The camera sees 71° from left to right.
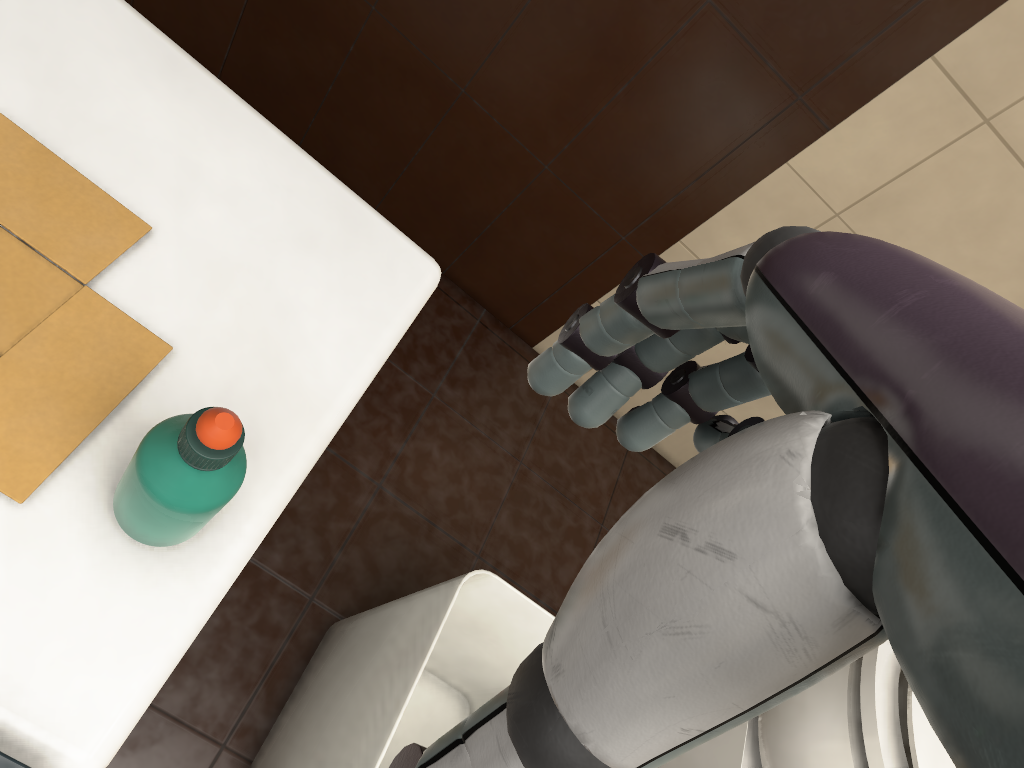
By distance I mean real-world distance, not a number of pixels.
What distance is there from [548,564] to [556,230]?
849 millimetres

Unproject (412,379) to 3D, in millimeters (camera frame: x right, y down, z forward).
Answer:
(-254, -12, 1852)

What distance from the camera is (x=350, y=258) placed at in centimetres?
82.4

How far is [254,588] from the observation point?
1442 millimetres

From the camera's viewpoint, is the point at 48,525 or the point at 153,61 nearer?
the point at 48,525

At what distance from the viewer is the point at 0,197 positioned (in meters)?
0.630

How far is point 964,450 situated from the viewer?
67mm

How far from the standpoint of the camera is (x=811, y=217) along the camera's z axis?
153.3 cm

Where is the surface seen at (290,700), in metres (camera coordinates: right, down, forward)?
(-0.421, 0.602, 1.376)

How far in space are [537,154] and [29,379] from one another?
1280 mm

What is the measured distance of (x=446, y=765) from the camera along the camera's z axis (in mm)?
119

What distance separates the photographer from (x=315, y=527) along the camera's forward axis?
1.560m

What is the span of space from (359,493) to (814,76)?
4.129 ft

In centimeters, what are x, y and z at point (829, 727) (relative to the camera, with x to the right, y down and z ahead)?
(61.0, 66.0, 139.1)

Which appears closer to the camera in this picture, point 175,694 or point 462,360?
point 175,694

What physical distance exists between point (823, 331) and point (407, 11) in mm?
1659

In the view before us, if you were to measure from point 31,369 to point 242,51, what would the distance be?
1.437 metres

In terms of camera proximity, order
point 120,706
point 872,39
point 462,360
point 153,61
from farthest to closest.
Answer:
point 462,360
point 872,39
point 153,61
point 120,706

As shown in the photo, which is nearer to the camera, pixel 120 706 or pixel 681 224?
pixel 120 706

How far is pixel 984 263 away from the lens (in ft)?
4.819

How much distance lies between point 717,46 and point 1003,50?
466 mm

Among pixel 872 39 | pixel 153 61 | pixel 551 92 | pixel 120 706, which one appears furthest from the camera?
pixel 551 92

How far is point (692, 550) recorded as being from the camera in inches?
3.29
